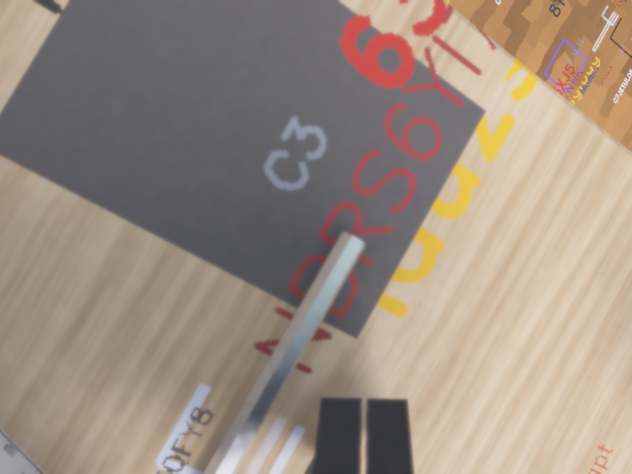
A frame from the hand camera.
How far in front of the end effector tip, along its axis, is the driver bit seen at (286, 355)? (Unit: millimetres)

About 5 mm.

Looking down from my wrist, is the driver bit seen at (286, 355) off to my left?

Yes.

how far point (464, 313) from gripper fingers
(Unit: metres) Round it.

About 0.04 m.

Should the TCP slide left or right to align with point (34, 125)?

Left.

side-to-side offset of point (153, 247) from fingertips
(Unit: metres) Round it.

0.04 m left.

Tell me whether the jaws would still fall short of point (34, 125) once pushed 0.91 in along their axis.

No.

